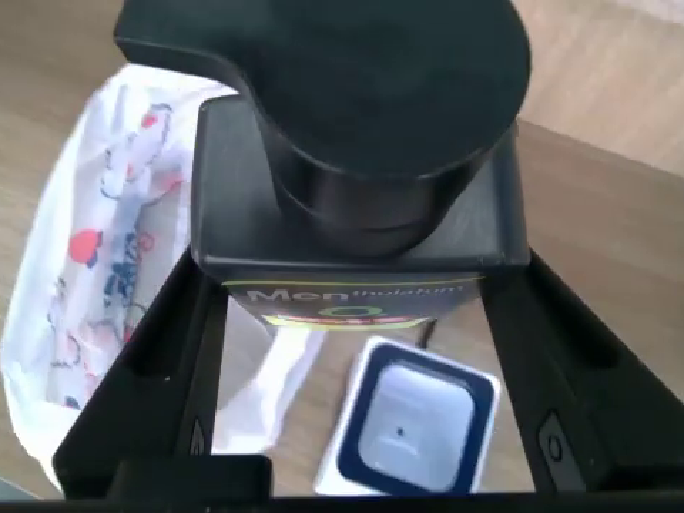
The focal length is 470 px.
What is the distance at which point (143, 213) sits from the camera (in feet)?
1.328

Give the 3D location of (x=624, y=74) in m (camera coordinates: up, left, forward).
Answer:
(0.154, -0.239, 0.405)

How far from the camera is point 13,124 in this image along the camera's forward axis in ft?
1.413

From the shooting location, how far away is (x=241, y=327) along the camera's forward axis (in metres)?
0.375

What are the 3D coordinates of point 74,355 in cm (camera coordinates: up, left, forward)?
(-7.2, 19.3, 32.2)

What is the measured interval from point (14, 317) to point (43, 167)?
197 millimetres

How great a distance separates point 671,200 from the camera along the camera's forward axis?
0.490m

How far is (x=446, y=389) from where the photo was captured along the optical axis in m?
0.321

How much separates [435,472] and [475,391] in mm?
60

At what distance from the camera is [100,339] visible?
1.147 ft

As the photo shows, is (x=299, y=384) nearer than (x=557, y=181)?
Yes

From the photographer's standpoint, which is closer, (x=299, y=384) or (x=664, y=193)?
(x=299, y=384)

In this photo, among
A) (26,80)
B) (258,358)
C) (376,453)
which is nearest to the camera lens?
(376,453)

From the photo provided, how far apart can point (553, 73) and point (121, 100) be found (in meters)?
0.372

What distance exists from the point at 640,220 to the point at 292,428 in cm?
39.3

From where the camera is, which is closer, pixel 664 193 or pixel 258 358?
pixel 258 358

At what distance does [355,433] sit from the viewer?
0.309m

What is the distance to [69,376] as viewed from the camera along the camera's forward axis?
0.309 metres

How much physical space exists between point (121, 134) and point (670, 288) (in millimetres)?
506

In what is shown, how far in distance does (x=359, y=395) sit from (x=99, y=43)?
454 mm

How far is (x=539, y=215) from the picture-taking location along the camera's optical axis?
1.521ft

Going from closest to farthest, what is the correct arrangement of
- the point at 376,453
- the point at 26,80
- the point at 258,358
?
1. the point at 376,453
2. the point at 258,358
3. the point at 26,80

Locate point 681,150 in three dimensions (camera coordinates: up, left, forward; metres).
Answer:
(0.100, -0.320, 0.454)
